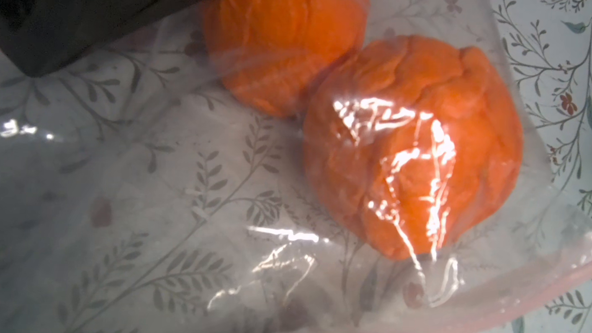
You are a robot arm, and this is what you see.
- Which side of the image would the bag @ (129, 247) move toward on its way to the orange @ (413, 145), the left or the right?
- Right
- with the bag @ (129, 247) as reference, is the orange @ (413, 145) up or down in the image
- Up
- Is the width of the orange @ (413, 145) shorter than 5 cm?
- No
